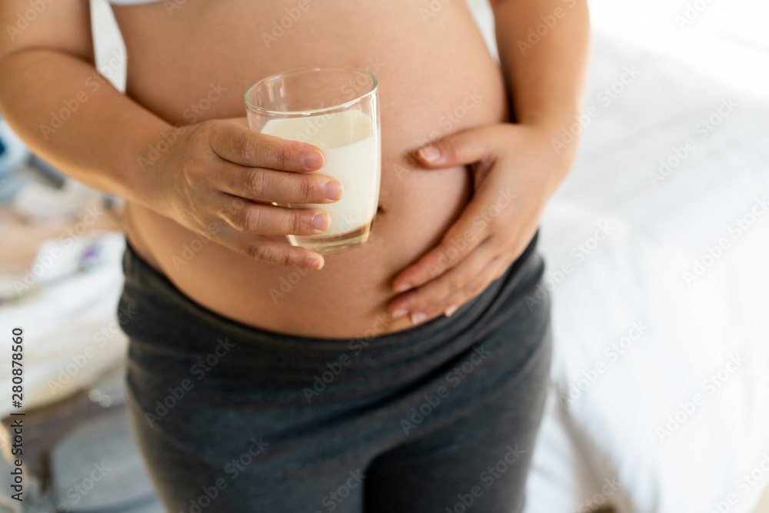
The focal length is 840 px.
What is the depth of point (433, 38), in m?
0.585
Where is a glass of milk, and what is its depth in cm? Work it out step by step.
Position in the image: (336, 134)
Edge pixels: (304, 68), (362, 243)
Span in pixels = √((362 - 304)² + (243 - 68)²) = 184 px
True span ≈ 10.4 cm
Distance = focal length × true span / span in pixels = 840 × 10.4 / 184 = 47.5 cm
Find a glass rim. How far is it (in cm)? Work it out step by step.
Position in the image: (313, 110)
Edge pixels: (245, 101), (377, 82)
Span in pixels = √((377 - 245)² + (101 - 82)²) = 133 px
True span ≈ 7.2 cm
Distance = focal length × true span / span in pixels = 840 × 7.2 / 133 = 45.5 cm
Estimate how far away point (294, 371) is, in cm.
60.2
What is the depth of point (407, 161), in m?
0.571
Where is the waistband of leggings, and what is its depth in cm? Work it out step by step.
Position in the image: (281, 341)
Edge pixels: (124, 326), (521, 298)
Span in pixels = √((521 - 124)² + (326 - 298)²) = 398 px
True span ≈ 29.2 cm
Distance = focal length × true span / span in pixels = 840 × 29.2 / 398 = 61.6 cm
